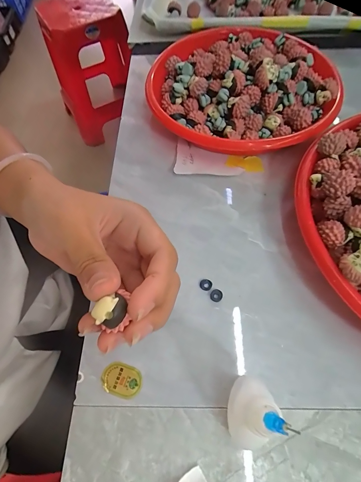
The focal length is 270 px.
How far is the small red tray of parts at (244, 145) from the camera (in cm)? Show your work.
Edges: (145, 90), (344, 90)
True span ≈ 20.9 cm
Apparent span = 344 − 145 = 199 px
Distance = focal length × true span ÷ apparent span = 270 × 20.9 ÷ 199 = 28.4 cm
